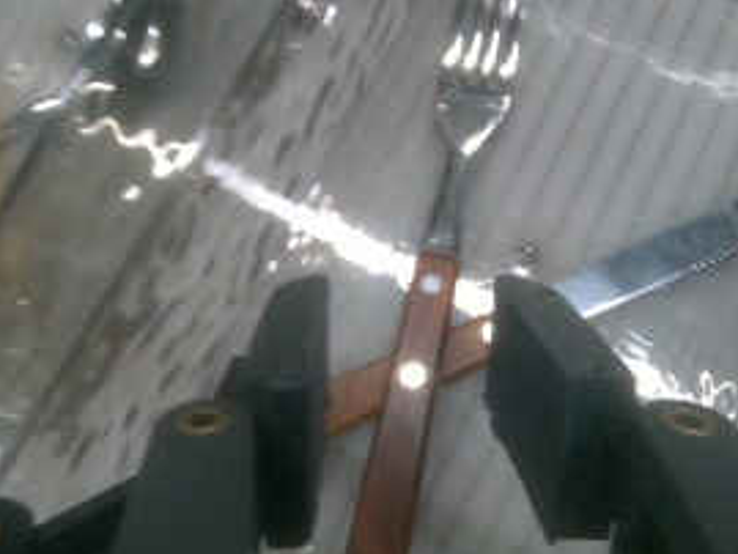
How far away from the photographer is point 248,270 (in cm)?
19.5

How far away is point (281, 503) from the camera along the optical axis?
76mm

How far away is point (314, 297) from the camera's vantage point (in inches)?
3.89

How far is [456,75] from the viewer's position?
0.209 m

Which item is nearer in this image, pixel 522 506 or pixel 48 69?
pixel 522 506

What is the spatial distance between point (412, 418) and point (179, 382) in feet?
0.238

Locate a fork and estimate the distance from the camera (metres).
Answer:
[421,352], 0.172 metres

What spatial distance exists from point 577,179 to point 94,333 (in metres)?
0.153

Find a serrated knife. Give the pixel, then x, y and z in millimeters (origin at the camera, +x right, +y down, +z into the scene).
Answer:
[681, 248], at (98, -9, 189)

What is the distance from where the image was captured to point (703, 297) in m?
0.186

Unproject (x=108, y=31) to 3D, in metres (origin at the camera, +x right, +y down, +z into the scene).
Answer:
(-0.060, -0.056, 0.135)

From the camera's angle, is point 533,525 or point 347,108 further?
point 347,108

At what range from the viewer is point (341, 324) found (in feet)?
0.630

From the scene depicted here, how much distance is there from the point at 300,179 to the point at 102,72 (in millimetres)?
78

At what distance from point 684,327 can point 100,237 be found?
6.88 inches

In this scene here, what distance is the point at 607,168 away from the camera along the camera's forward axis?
0.649 feet

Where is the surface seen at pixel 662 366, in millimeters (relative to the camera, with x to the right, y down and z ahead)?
(89, 27, 182)

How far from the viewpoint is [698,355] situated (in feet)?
0.599

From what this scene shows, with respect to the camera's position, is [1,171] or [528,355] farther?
[1,171]
